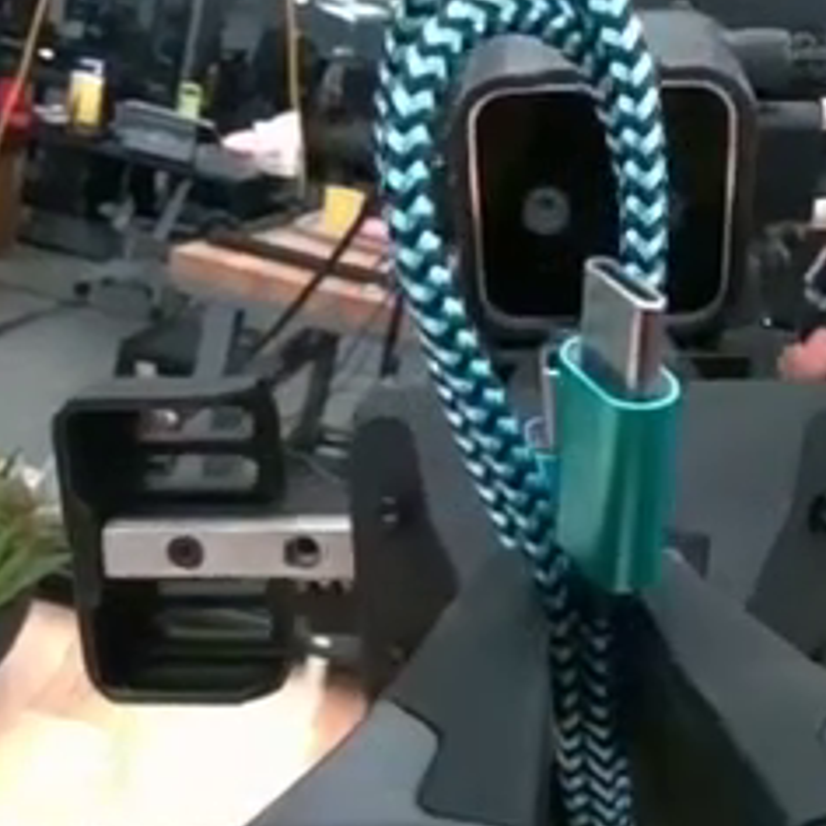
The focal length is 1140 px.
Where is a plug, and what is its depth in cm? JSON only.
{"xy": [610, 379], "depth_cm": 9.2}
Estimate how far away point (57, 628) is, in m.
0.61
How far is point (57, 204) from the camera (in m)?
4.34
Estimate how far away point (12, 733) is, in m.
0.51
